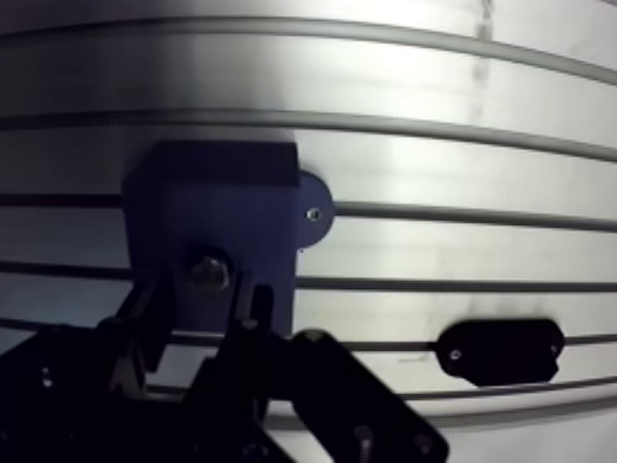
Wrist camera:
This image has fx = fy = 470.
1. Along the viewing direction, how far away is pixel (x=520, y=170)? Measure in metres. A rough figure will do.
0.26
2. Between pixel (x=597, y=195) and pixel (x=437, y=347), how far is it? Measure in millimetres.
153
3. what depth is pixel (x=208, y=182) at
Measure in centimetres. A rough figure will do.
19
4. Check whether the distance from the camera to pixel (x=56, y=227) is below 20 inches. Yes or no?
Yes
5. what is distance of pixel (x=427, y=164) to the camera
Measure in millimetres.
259
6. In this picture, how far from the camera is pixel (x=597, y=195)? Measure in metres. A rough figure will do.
0.27
